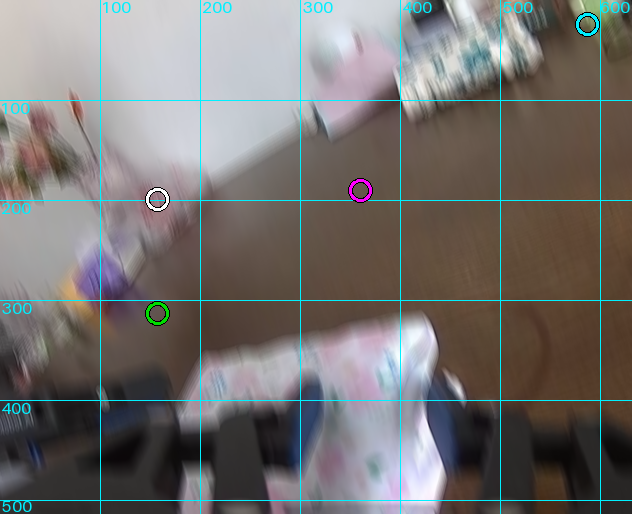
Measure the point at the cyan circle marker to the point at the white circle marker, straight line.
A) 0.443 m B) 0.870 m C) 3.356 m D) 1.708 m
B)
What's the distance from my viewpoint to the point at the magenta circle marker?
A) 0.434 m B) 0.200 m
A)
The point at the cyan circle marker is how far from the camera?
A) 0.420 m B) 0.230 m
A)
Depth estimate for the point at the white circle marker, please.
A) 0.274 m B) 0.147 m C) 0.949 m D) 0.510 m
C)
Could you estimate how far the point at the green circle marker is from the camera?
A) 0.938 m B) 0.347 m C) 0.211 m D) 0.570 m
D)
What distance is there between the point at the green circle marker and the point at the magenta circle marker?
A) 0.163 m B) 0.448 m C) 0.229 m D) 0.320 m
D)
